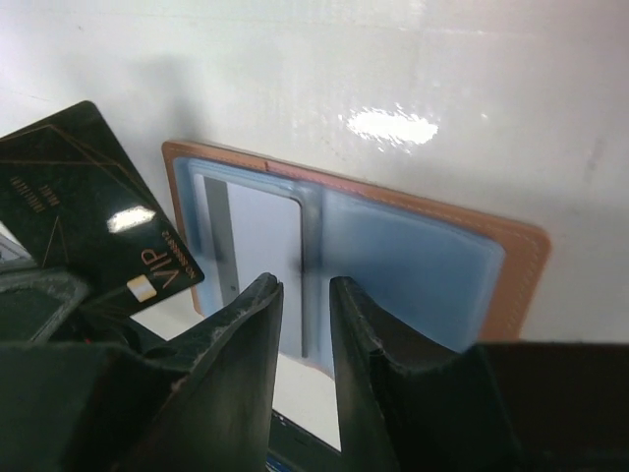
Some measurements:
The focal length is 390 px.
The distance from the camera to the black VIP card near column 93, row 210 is 15.1 centimetres.
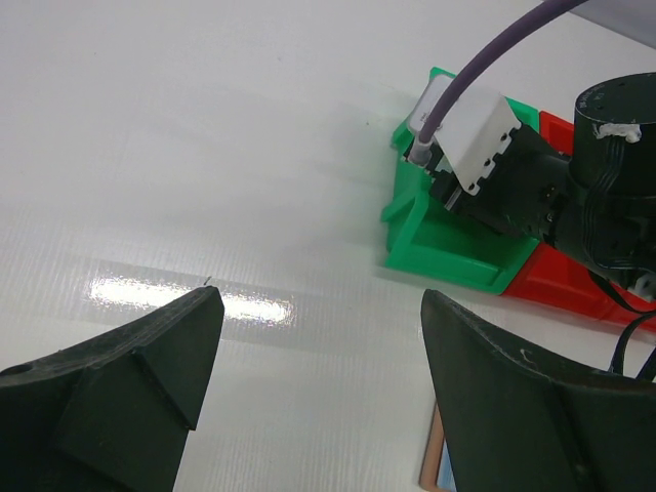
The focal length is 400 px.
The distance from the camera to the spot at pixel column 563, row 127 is 39.6 centimetres.
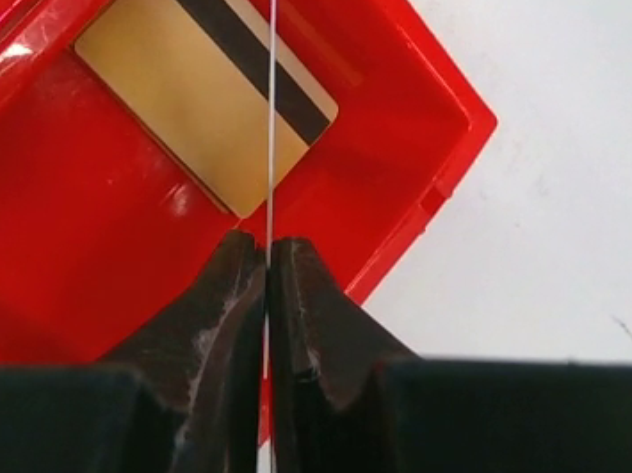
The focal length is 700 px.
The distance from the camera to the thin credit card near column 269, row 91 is 23.8 centimetres.
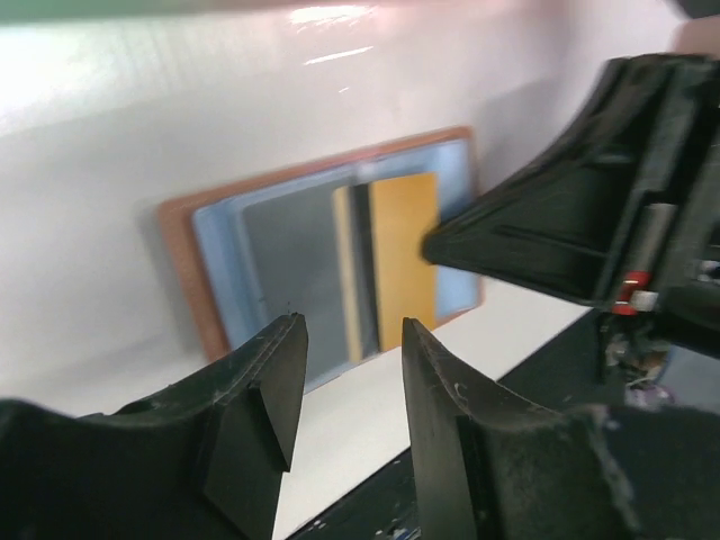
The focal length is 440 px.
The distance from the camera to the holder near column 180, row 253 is 16.6 centimetres.
